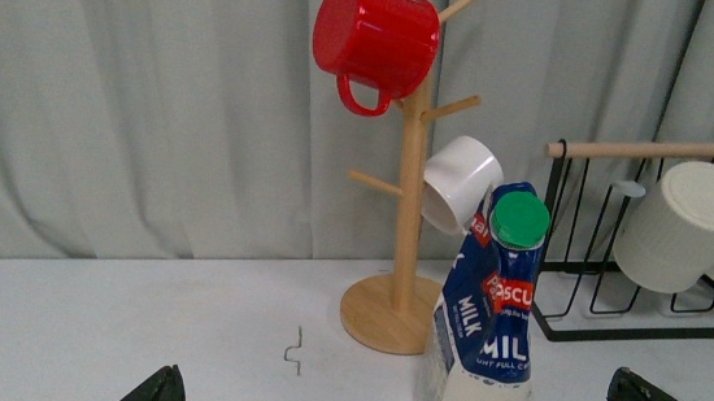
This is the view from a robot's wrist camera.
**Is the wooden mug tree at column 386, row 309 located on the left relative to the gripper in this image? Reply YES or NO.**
NO

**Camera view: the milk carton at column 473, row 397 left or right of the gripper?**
Right

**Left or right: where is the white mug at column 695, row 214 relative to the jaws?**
Right

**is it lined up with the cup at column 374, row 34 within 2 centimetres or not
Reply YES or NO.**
NO

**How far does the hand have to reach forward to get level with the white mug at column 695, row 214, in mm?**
295 millimetres

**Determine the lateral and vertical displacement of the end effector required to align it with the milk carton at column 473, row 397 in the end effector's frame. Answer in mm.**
Right 74 millimetres, down 162 millimetres

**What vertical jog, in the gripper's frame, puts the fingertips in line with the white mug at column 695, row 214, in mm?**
Down 102 millimetres

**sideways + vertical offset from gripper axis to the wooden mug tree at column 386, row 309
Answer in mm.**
Right 40 millimetres, down 234 millimetres

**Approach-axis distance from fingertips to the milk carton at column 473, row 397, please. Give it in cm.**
15.6 centimetres

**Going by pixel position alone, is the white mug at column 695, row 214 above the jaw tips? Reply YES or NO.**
YES

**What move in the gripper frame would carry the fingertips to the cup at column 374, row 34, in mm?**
Right 15 millimetres, up 29 millimetres, forward 297 millimetres

